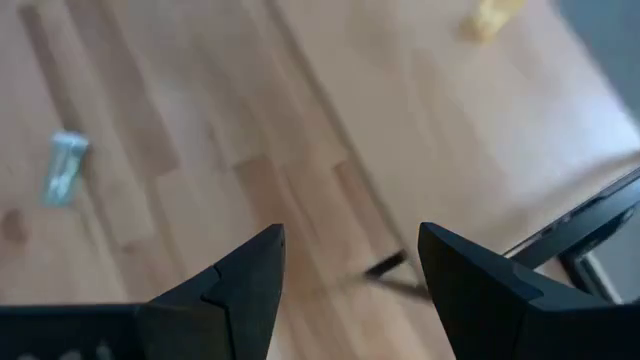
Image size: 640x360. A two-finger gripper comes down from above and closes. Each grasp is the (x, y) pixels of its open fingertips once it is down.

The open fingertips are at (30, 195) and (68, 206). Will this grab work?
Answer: No

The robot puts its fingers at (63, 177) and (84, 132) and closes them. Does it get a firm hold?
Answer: No

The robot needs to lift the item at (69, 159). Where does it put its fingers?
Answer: [[54, 151], [89, 163]]

